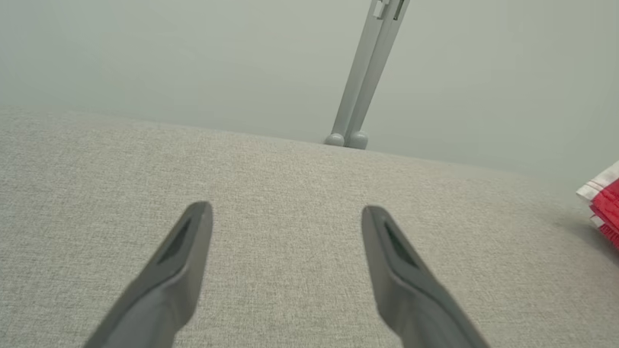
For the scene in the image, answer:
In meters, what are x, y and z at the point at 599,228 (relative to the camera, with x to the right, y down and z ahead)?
(0.307, 0.058, 0.414)

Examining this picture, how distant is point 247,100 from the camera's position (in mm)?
692

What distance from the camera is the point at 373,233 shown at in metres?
0.095

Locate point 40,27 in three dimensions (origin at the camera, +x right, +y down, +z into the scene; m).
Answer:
(-0.431, -0.239, 0.559)

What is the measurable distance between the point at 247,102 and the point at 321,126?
0.153 meters

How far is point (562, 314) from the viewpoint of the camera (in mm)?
285

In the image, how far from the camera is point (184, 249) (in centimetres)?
8.1

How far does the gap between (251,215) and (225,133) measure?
15.4 centimetres

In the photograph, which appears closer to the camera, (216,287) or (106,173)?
(216,287)

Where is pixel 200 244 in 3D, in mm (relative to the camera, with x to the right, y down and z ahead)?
(-27, 17, 88)

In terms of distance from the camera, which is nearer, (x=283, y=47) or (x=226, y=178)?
(x=226, y=178)

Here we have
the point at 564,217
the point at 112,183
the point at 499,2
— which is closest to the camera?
the point at 112,183

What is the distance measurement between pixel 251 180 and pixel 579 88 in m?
0.792

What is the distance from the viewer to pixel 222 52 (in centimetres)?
63.6

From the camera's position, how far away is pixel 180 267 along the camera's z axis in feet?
0.248

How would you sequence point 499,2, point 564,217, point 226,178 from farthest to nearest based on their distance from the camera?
point 499,2
point 564,217
point 226,178

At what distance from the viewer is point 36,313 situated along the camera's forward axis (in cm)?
17.8

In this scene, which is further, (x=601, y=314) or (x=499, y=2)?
(x=499, y=2)

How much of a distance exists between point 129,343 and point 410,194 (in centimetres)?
34.4

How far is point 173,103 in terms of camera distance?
66.8 cm

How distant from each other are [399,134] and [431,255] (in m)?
0.530

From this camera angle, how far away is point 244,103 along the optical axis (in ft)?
2.271

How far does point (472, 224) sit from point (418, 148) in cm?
48.7
